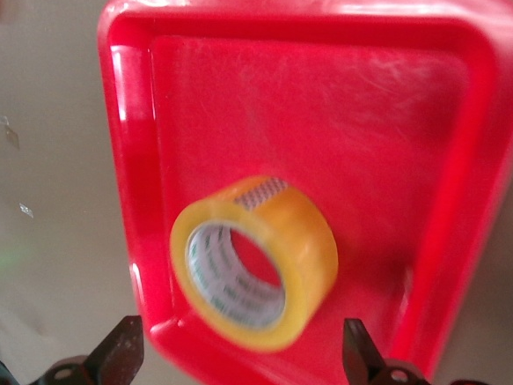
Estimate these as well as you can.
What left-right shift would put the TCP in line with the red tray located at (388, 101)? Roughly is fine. 8 cm right.
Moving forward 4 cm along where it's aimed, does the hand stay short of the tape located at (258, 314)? yep
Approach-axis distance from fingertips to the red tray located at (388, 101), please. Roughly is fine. Estimated 3 cm.
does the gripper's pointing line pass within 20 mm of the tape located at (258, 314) nope
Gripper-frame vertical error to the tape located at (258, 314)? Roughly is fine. You'd move 3 cm down.
